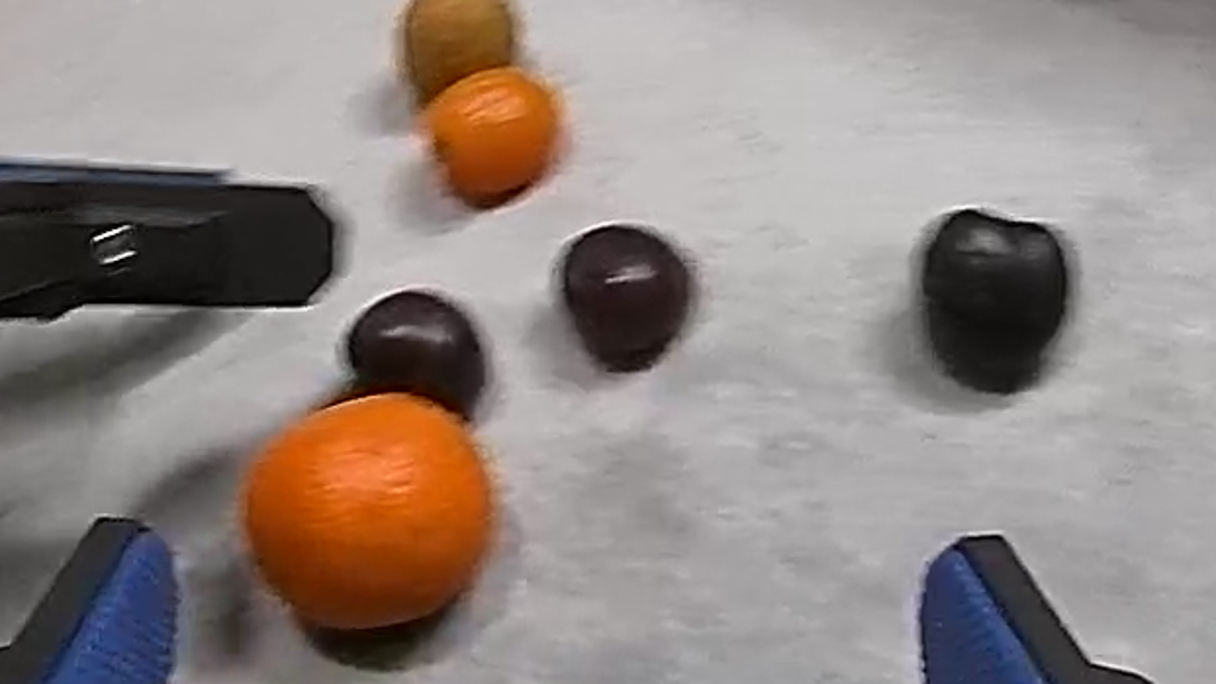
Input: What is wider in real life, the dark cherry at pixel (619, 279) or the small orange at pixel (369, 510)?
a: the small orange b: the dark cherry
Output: a
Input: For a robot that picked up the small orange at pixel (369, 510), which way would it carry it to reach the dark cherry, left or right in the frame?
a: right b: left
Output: a
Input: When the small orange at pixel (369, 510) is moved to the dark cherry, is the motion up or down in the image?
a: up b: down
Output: a
